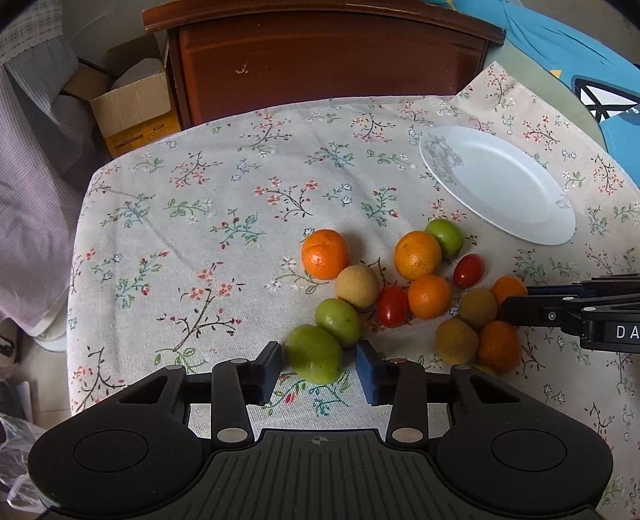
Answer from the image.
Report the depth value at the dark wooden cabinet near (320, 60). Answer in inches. 11.3 in
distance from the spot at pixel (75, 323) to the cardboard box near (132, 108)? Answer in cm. 34.1 cm
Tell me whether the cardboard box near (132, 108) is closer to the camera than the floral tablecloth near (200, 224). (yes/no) no
